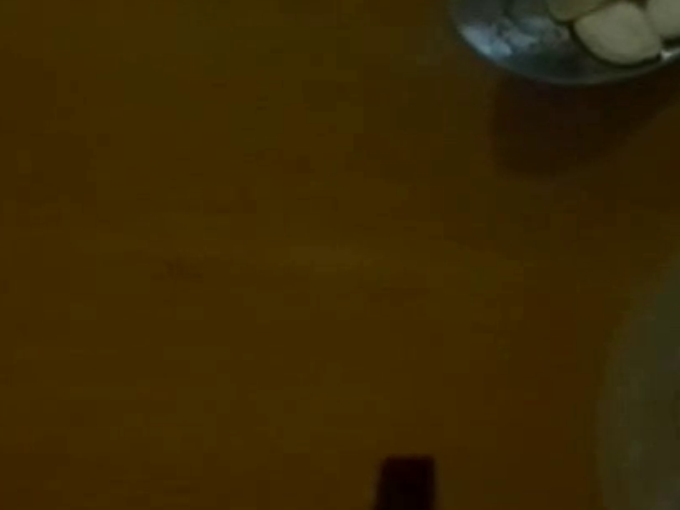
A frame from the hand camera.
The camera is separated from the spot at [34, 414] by 284 mm.
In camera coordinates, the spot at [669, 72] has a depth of 243 mm.
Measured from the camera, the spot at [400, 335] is 262 mm away.
